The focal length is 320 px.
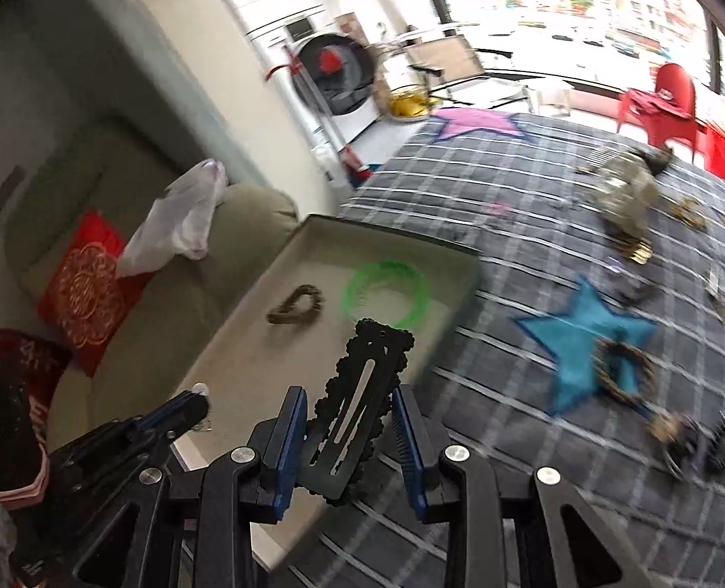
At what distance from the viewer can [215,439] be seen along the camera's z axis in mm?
256

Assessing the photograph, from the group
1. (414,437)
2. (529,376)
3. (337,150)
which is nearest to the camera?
(414,437)

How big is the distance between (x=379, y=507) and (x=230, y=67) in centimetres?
116.9

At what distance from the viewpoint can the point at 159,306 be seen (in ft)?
1.990

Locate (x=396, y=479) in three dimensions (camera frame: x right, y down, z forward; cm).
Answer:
(2.6, 13.0, 19.3)

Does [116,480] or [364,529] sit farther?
[364,529]

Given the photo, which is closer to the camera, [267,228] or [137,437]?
[137,437]

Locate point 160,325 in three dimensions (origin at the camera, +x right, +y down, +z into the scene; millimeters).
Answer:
(-429, 59, 568)

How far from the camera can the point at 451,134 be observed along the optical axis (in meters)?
0.439

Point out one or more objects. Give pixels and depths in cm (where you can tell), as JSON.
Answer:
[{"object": "black beaded hair clip", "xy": [360, 392], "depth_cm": 12.1}, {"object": "green bangle", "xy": [386, 296]}, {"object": "shallow beige tray", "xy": [274, 377], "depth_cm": 27.7}, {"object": "red cushion", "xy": [88, 290], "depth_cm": 65.7}, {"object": "brown bead bracelet", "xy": [295, 306]}]

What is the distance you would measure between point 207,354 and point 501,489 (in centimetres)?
30.9

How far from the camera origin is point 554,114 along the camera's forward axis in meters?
1.282

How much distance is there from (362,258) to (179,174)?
0.930 meters

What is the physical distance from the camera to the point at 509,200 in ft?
1.032

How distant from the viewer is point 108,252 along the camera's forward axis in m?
0.699

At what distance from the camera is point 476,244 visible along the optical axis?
0.959ft

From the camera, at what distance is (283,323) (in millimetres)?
300

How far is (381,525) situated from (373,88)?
194.2 centimetres
